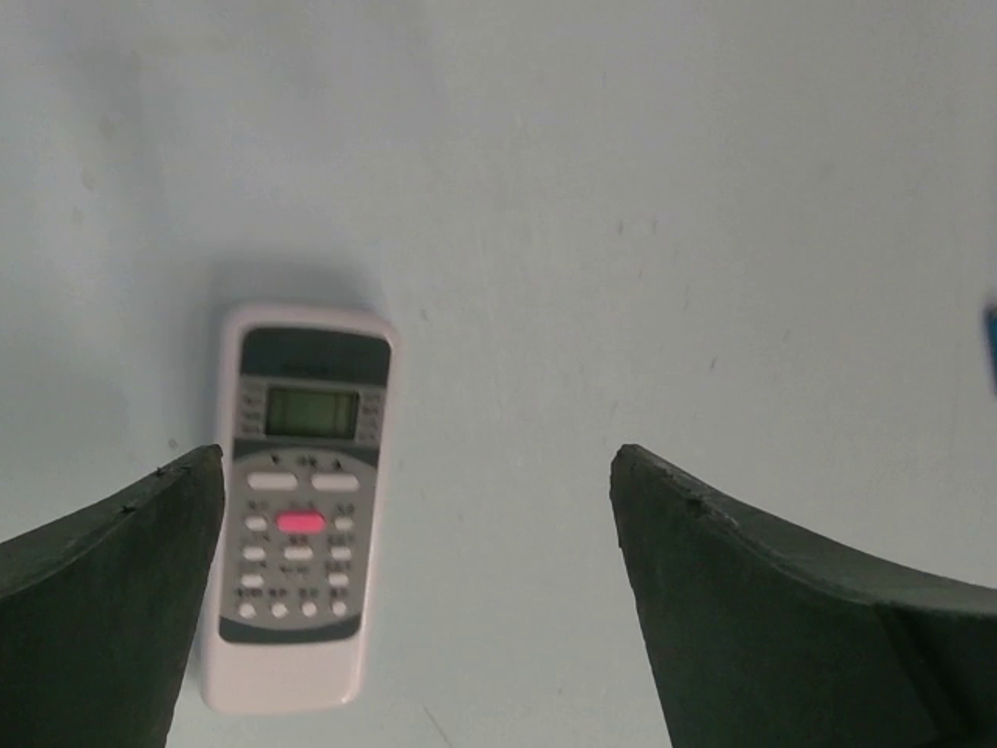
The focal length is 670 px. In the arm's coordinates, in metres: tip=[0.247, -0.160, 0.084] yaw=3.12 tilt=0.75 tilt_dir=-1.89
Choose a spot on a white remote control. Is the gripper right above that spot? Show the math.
White remote control: pixel (306, 354)
Spot straight below the gripper: (366, 404)
Offset right in the image ≈ -0.018 m
Offset up in the image ≈ 0.017 m
Image right, in the arm's axes = (cos(yaw), sin(yaw)) = (cos(3.12), sin(3.12)) = (-1.000, 0.022)
Image up, in the arm's axes = (-sin(yaw), cos(yaw)) = (-0.022, -1.000)
Move = offset right × image right + offset up × image up = -0.018 × (-1.000, 0.022) + 0.017 × (-0.022, -1.000) = (0.018, -0.017) m
New position = tip + move = (0.247, -0.160) + (0.018, -0.017) = (0.265, -0.177) m
Length of the move = √(0.018² + (-0.017)²) = 0.025 m
Lined up (within 0.02 m)? 0.025 ≥ 0.02, so no
